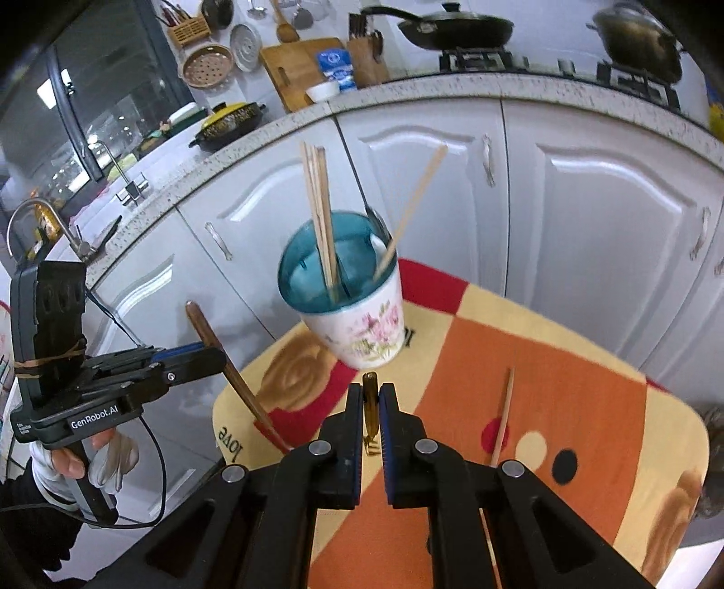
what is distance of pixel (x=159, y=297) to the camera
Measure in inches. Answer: I'd estimate 19.4 inches.
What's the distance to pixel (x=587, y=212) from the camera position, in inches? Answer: Depth: 14.1 inches.
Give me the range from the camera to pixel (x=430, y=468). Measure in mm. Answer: The camera is 72 millimetres from pixel (x=430, y=468).
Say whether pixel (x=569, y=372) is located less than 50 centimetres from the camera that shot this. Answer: Yes.
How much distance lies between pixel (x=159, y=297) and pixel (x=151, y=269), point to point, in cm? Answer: approx 6.7 centimetres
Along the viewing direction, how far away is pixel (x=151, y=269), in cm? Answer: It's 45.6 centimetres away.
